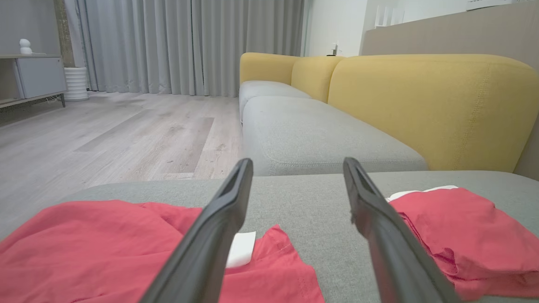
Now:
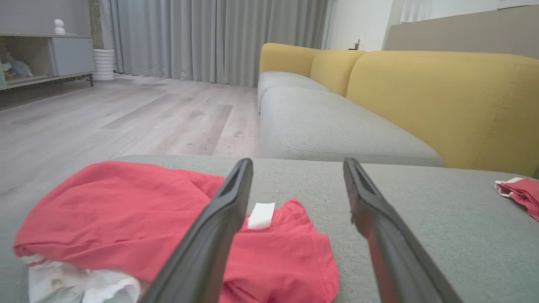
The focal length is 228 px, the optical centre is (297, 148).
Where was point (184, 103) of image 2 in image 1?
[162, 118]
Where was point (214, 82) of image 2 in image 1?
[194, 94]
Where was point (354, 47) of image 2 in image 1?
[332, 53]
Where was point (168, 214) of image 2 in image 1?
[134, 260]
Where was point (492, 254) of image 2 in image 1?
hidden
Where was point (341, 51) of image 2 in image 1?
[320, 58]
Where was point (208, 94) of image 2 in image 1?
[188, 107]
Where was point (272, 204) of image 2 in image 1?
[253, 233]
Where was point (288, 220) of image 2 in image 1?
[270, 251]
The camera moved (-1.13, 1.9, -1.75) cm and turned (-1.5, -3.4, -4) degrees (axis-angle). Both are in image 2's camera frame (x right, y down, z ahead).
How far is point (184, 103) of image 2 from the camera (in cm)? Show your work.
Match in image 1: (162, 118)
Lens distortion: small
With the camera's turn undone = (162, 118) rotated by (1.5, 3.4, 4) degrees = (182, 104)
Parallax in x = 182 - 184 = -2 px, too small to triangulate
Estimated depth ≈ 215.9 cm
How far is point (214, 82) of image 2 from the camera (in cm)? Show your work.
Match in image 1: (194, 94)
Lens distortion: small
With the camera's turn undone = (194, 94) rotated by (1.5, 3.4, 4) degrees = (213, 83)
Parallax in x = 213 - 214 = -1 px, too small to triangulate
Estimated depth ≈ 347.6 cm
